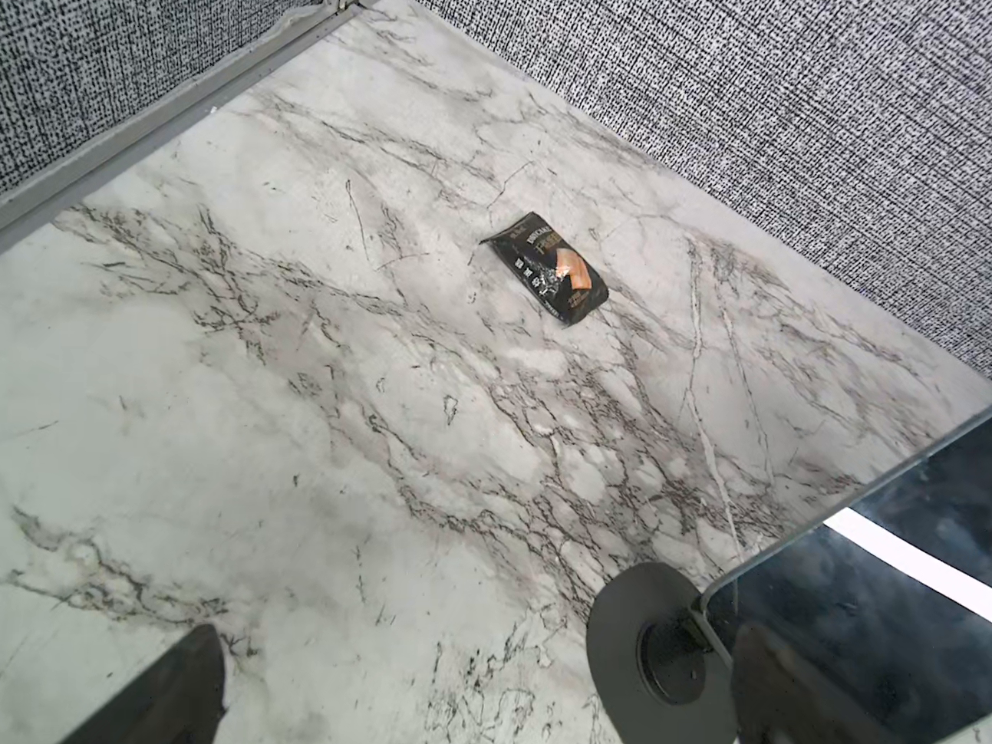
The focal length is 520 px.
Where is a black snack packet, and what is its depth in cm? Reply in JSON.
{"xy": [558, 275], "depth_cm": 31.9}
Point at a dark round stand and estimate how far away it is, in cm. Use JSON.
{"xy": [660, 675], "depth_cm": 23.4}
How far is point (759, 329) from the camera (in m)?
0.403
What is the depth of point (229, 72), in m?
0.402
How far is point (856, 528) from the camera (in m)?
0.178
